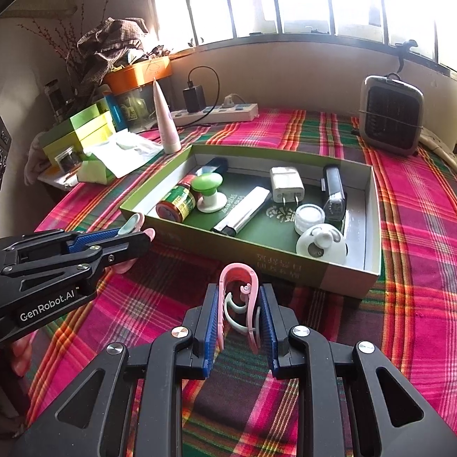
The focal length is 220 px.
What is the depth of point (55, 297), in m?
0.073
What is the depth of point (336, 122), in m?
0.397
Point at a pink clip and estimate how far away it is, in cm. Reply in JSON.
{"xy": [235, 272], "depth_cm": 12.2}
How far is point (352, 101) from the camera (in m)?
0.414
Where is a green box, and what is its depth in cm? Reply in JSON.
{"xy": [353, 278], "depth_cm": 12.9}
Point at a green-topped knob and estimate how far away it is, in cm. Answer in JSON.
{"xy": [212, 200], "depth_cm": 22.9}
